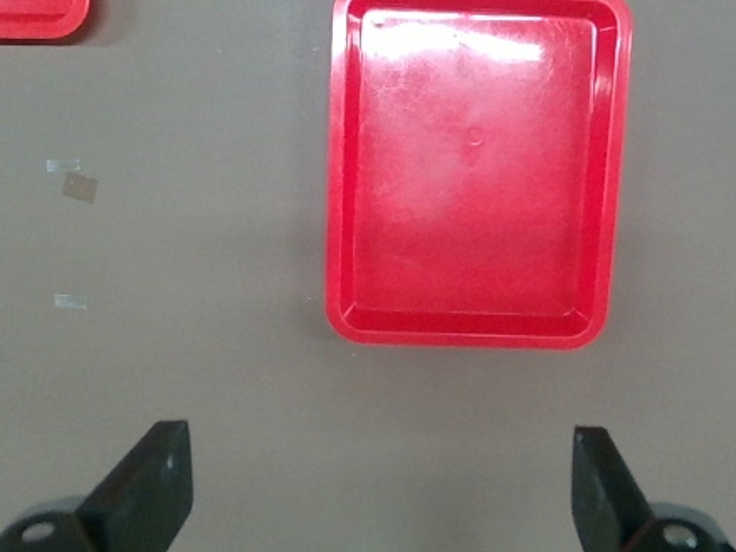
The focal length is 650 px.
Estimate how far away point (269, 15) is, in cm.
59.2
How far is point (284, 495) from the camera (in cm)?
66.0
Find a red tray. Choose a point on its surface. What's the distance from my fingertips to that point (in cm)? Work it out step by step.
Where the fingertips would meet: at (388, 440), depth ≈ 16.4 cm
Red tray: at (478, 91), depth ≈ 60.4 cm
Forward = object depth - fingertip depth = 60.4 - 16.4 = 44.0 cm
Right of the fingertips ≈ 5.4 cm
Down from the fingertips ≈ -16.3 cm
Distance = sqrt(forward^2 + right^2 + down^2) = sqrt(44.0^2 + 5.4^2 + (-16.3)^2) = 47.2 cm
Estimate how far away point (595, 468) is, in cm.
12.8
